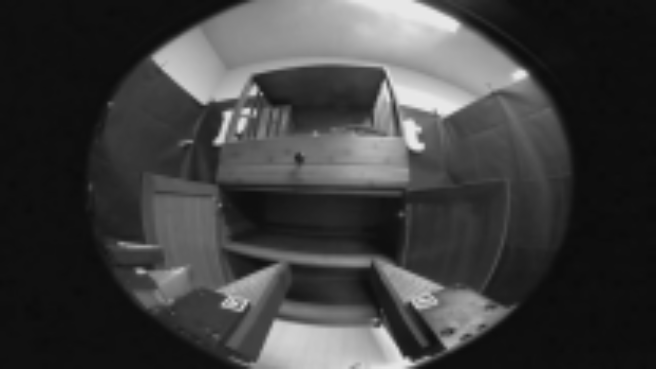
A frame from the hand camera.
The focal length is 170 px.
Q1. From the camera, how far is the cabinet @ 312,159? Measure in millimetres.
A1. 410mm

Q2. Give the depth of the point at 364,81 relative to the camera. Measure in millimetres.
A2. 603mm

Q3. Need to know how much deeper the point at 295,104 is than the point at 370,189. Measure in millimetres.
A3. 398mm

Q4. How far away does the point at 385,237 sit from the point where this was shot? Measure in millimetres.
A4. 605mm

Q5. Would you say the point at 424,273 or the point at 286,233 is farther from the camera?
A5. the point at 286,233

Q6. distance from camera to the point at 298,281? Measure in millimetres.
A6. 738mm

